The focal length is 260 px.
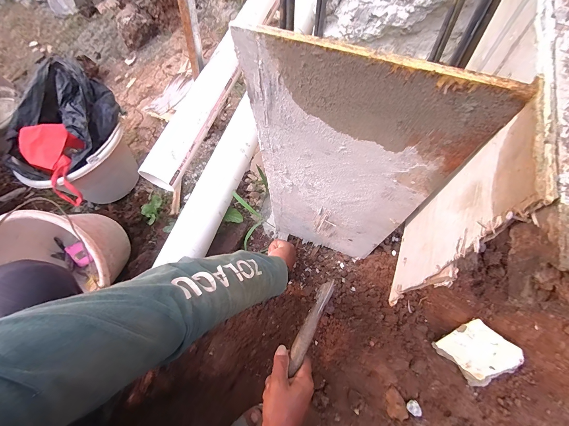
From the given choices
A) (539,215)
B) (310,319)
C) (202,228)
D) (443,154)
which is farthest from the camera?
(202,228)

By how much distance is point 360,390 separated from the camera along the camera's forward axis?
475 millimetres

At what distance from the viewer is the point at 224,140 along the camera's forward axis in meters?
0.644

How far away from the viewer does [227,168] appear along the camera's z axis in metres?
0.616

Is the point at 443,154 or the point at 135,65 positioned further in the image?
the point at 135,65

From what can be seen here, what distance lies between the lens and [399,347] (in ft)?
1.548

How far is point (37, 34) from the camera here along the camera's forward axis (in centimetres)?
127.3

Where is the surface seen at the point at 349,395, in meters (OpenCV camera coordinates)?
(0.113, 0.319, 0.459)

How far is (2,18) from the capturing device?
1345mm

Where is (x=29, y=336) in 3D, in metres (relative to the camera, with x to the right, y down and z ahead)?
(-0.148, 0.071, 0.153)

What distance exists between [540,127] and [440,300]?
423 millimetres

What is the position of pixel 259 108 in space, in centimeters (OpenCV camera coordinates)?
(-2.5, -10.4, 26.1)

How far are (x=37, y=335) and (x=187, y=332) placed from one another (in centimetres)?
11.7

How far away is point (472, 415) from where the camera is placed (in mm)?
432

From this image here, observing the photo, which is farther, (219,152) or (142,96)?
(142,96)

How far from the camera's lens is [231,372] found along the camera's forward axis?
53.5 centimetres

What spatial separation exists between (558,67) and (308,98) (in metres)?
0.156

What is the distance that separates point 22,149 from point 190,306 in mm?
756

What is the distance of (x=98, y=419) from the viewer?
55.1 cm

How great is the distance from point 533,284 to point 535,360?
1.518ft

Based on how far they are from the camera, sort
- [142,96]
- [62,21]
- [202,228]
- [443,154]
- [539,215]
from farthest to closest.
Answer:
[62,21]
[142,96]
[202,228]
[443,154]
[539,215]

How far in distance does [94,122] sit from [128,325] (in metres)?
0.711

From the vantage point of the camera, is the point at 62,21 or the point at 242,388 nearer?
the point at 242,388
